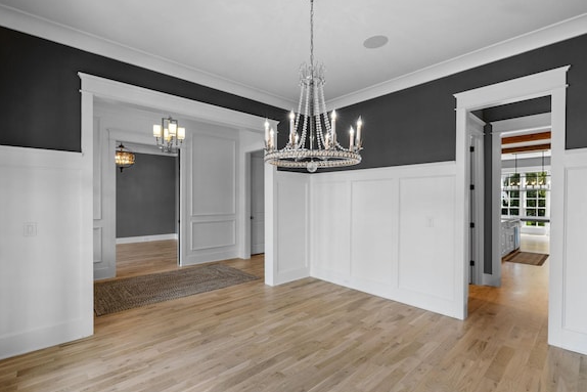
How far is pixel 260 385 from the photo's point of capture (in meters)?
2.20

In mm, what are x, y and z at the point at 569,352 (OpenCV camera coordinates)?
(2500, 1423, 2751)

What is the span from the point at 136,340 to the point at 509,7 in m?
4.53

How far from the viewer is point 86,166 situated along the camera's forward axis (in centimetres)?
291

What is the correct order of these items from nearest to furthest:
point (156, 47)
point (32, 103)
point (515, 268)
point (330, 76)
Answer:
1. point (32, 103)
2. point (156, 47)
3. point (330, 76)
4. point (515, 268)

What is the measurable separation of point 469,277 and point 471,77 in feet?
10.5

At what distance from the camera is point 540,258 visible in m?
7.03

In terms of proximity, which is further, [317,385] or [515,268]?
[515,268]

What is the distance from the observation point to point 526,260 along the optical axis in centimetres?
683

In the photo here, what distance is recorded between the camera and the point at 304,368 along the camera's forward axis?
7.97 ft

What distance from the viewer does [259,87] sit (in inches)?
169

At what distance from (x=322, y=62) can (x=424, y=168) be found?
182cm

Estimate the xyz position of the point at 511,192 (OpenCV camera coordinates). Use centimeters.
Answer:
(898, -12, 1250)

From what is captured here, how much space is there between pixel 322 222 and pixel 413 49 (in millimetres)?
2843

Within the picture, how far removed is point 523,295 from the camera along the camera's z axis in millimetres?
4374

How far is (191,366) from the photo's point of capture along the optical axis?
95.6 inches

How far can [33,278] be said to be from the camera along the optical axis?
262cm

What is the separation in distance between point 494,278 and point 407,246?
2042mm

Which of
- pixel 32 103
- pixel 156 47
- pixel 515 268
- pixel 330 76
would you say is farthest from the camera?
pixel 515 268

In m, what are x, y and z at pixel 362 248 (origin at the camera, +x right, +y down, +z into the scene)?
(1.03, 0.79, 4.48)

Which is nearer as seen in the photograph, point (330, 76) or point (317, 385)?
point (317, 385)

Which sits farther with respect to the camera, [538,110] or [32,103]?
[538,110]

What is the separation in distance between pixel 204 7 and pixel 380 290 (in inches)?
155
